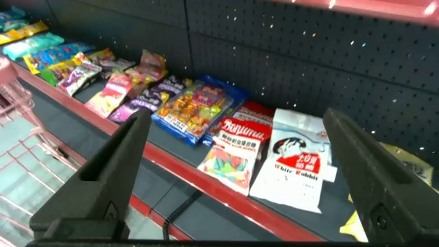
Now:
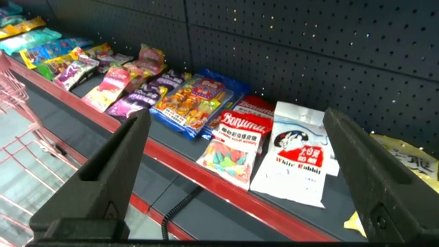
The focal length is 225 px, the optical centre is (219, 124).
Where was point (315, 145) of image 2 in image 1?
[312, 152]
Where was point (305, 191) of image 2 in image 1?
[303, 196]
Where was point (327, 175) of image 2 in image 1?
[324, 182]
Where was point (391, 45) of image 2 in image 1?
[385, 56]
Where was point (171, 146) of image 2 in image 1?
[173, 152]
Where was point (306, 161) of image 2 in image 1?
[304, 168]
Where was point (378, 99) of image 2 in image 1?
[373, 107]
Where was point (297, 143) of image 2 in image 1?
[295, 149]
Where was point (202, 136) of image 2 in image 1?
[203, 142]
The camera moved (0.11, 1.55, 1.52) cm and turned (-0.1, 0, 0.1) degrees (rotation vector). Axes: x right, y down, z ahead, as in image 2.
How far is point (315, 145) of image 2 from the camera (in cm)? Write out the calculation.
Match in image 1: (312, 152)
Lens distortion: small
Corrected for the turn = (312, 152) rotated by (0.1, 0, -0.1) degrees = (312, 151)
Shift in y = 151 − 145 = 6 px, too small to triangulate
Depth ≈ 46.9 cm
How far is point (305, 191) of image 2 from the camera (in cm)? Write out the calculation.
Match in image 1: (303, 196)
Lens distortion: small
Corrected for the turn = (303, 196) rotated by (0.1, 0, -0.1) degrees = (303, 195)
Shift in y = 195 − 191 = 4 px, too small to triangulate
Depth ≈ 43.1 cm
